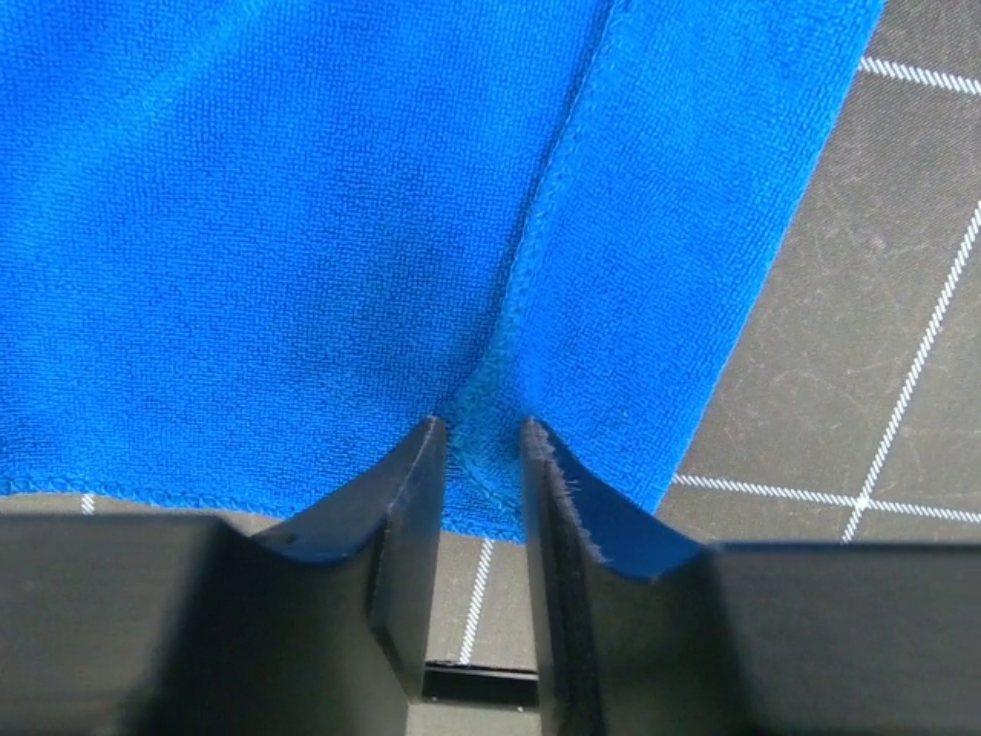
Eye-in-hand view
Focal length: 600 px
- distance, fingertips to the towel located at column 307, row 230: 6.5 centimeters
